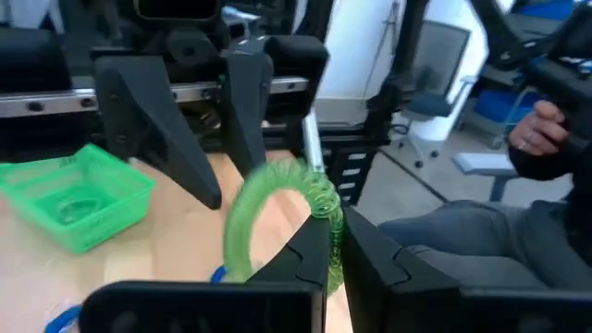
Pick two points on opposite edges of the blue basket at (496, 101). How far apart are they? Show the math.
Physical size: about 30.7 cm
Opposite edges: (507, 124), (508, 92)
Apparent size = sqrt((508 - 507)^2 + (124 - 92)^2) = 32 px
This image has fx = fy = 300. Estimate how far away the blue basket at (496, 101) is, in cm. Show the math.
Distance from the camera = focal length * physical size / apparent size = 300 * 30.7 / 32 = 287.8 cm
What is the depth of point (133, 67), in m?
0.142
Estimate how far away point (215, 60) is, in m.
0.180
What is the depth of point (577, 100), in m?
0.365
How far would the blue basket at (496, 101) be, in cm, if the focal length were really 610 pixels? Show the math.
Distance from the camera = focal length * physical size / apparent size = 610 * 30.7 / 32 = 585.2 cm
